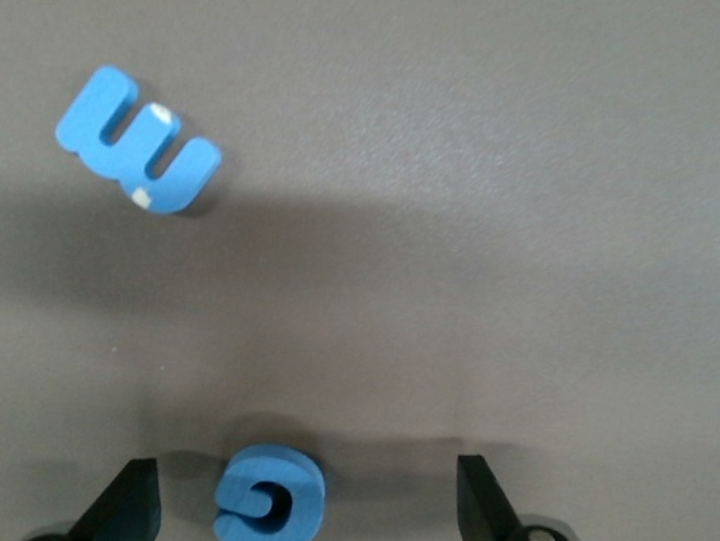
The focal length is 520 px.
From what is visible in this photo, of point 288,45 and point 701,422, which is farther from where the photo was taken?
point 701,422

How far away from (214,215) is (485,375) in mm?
89

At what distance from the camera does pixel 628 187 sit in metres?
0.149

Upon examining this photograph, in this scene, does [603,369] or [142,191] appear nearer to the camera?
[142,191]

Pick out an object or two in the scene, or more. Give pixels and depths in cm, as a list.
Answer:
- curly blue letter (268, 497): 14.6 cm

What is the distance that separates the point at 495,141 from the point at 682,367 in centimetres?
8.8

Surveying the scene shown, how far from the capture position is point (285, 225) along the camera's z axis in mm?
142

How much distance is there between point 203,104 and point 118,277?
0.171 ft

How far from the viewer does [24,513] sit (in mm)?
145

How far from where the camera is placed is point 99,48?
0.133 meters

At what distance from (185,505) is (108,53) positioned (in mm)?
127

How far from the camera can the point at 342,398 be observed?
15.0 cm

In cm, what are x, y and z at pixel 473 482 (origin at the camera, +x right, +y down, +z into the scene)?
(2.8, 5.3, 13.1)

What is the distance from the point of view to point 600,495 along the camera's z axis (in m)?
0.160

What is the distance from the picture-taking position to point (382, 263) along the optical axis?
146mm

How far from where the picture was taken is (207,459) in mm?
149

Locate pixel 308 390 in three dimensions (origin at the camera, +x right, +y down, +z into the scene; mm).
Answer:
(-15, 34, 149)
